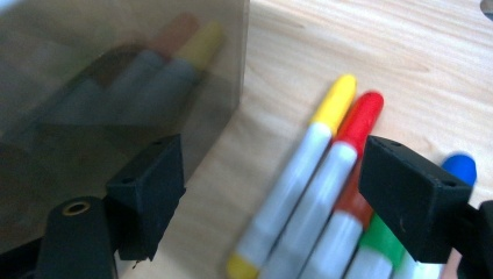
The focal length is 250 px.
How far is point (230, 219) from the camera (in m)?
0.133
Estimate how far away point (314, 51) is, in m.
0.195
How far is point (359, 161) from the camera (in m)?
0.133
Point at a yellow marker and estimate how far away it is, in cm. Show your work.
Position in the image: (249, 258)
Edges: (282, 172), (306, 185)
Span in the image = sqrt((306 - 282)^2 + (185 - 172)^2) = 27 px
Actual span: about 1.3 cm
Depth = focal length * actual span / span in the image = 250 * 1.3 / 27 = 12.0 cm
